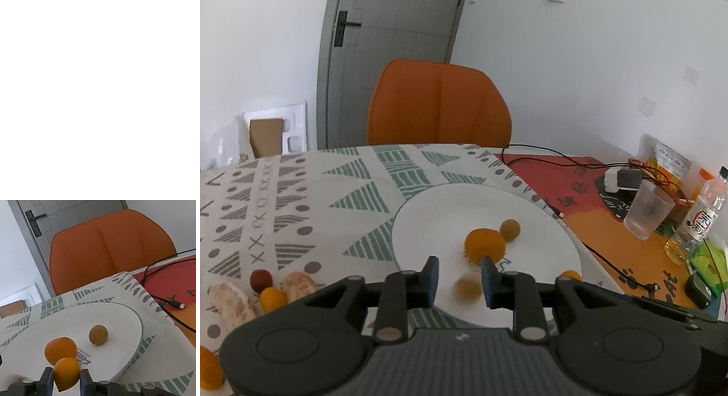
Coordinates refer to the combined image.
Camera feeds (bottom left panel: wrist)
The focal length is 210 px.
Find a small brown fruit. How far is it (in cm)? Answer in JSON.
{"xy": [98, 335], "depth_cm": 27.8}
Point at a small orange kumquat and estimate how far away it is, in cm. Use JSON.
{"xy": [66, 373], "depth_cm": 12.8}
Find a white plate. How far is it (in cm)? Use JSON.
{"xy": [118, 317], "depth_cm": 27.9}
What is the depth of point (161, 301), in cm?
33.7
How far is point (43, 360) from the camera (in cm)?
30.1
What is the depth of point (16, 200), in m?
1.434
